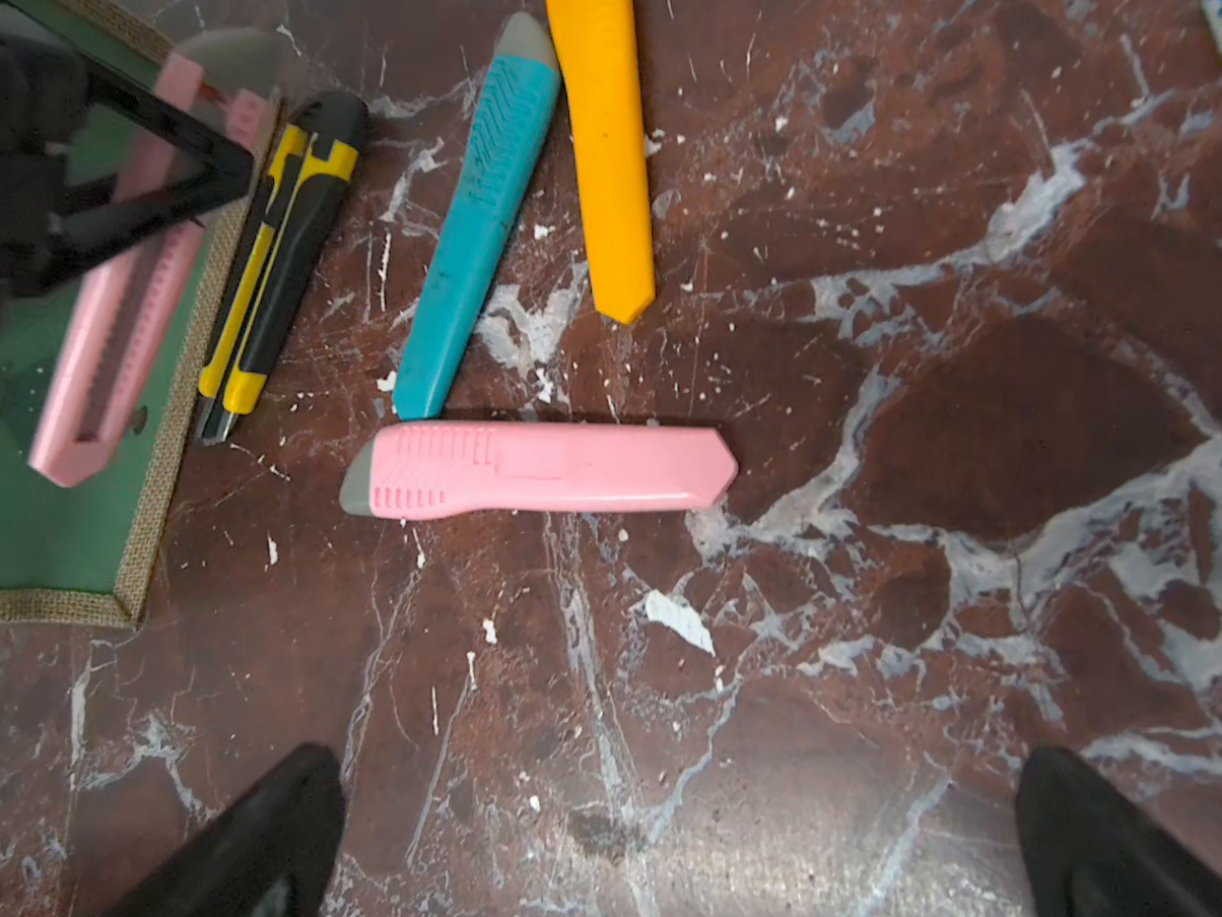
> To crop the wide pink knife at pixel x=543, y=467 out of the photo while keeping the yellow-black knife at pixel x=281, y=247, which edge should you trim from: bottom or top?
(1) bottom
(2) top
(1)
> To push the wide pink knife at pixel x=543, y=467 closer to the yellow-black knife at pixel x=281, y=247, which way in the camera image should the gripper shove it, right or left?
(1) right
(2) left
(2)
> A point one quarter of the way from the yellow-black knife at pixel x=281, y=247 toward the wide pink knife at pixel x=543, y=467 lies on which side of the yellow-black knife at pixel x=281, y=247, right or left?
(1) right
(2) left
(1)
